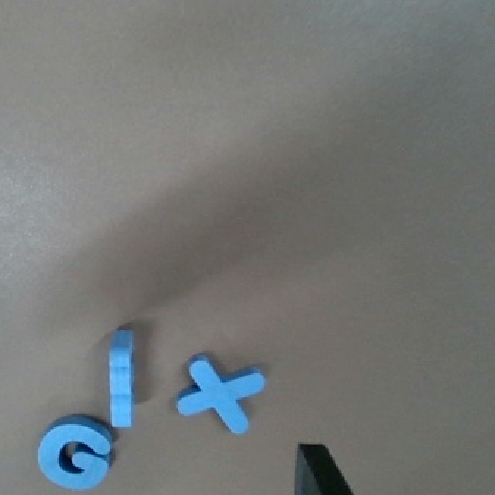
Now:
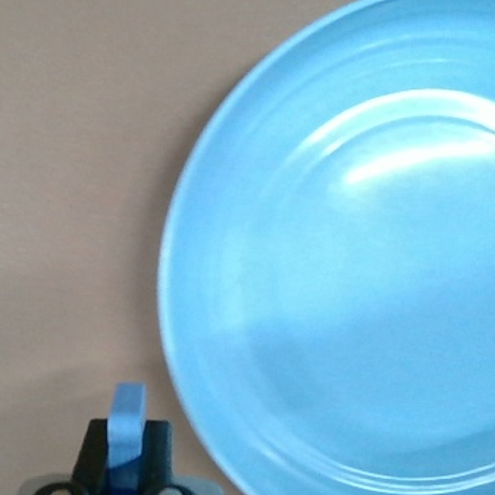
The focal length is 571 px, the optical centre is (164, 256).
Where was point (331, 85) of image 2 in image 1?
out of view
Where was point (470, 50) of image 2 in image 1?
out of view
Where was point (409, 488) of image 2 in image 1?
out of view
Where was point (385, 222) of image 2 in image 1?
out of view
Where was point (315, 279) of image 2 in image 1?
out of view
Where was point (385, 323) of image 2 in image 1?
out of view
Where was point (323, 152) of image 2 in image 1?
out of view
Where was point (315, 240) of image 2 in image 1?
out of view
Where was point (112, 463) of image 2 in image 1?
on the gripper
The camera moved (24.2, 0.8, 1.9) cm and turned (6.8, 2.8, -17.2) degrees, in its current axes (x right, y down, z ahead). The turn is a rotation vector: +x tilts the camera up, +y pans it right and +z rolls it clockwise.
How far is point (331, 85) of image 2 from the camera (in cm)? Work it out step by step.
Same point in image 1: out of view, so can't triangulate
Depth ≈ 19.4 cm
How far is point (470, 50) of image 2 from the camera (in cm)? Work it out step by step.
Same point in image 1: out of view, so can't triangulate
Depth ≈ 19.4 cm
